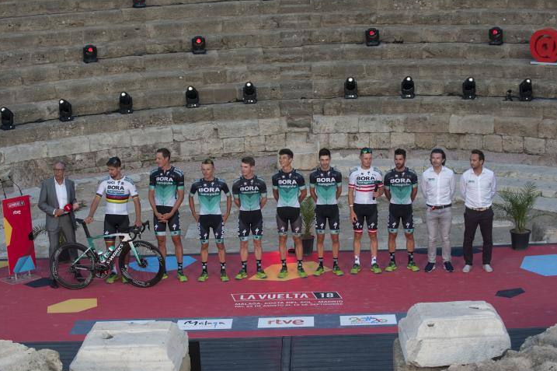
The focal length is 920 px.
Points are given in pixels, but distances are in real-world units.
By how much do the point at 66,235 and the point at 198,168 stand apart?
265 inches

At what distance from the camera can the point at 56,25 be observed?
22.5m

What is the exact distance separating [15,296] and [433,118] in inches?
437

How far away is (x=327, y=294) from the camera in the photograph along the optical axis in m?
12.8

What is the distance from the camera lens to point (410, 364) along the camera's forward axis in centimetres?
879

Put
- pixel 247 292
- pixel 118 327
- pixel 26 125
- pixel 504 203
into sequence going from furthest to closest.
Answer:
pixel 26 125 → pixel 504 203 → pixel 247 292 → pixel 118 327

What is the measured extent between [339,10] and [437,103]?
403cm

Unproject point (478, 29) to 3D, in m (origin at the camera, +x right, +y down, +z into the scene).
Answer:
(4.86, -3.79, 22.39)

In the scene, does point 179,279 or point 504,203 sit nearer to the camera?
point 179,279

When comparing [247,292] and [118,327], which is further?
[247,292]

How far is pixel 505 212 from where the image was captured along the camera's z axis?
54.3ft

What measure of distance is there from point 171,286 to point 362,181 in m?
3.19

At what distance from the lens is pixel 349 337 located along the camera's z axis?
1104cm

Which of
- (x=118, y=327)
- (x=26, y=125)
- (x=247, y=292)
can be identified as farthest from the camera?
(x=26, y=125)

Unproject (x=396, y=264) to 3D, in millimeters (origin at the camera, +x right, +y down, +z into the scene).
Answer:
(1791, 1202, 13984)

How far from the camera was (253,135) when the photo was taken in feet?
69.0

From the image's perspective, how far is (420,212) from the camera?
17242mm

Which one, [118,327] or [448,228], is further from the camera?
[448,228]

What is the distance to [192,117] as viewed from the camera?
21063 mm

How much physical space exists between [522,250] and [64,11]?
44.5 feet

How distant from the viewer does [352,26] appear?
23.1 m

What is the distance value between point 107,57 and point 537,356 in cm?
1603

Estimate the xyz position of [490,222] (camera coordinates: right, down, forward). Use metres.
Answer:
(3.10, 0.54, 13.49)
